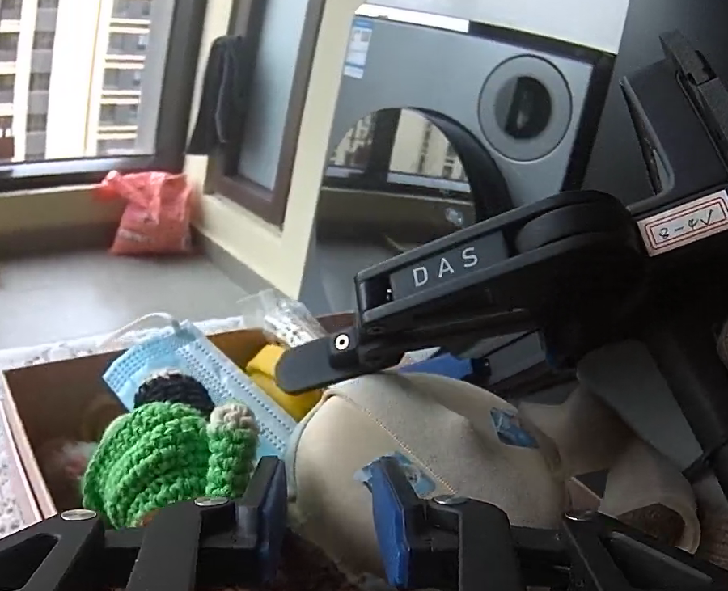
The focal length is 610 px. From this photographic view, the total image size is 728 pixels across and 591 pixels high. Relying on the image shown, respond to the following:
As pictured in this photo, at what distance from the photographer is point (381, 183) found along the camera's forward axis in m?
1.190

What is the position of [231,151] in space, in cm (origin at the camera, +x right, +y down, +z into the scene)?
(-40.0, -44.5, 179.9)

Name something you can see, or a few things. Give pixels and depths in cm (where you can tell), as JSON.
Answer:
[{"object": "washing machine", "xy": [482, 136], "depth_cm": 105.7}, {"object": "green crochet toy", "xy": [151, 462], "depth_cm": 15.3}, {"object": "cardboard box", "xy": [22, 433]}, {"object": "blue face mask", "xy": [200, 374]}, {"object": "beige cap", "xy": [425, 442], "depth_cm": 16.4}]

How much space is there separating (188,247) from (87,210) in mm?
355

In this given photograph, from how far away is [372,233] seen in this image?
4.052ft

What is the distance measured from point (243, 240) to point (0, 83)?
91.6 cm

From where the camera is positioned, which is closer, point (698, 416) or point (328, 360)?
point (698, 416)

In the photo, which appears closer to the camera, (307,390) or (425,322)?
(425,322)

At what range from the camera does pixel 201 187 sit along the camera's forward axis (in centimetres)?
191.2

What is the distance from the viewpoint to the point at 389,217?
1.180 meters

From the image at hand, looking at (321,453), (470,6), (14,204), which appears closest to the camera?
(321,453)

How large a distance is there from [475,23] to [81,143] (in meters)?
1.353

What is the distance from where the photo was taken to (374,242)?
4.034 feet

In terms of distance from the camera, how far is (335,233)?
4.422 feet

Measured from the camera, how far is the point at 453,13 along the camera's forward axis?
3.648ft

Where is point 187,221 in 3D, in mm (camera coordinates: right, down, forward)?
(-565, -244, 1891)

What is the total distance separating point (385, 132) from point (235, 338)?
3.084 feet

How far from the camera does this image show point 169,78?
187.0 centimetres
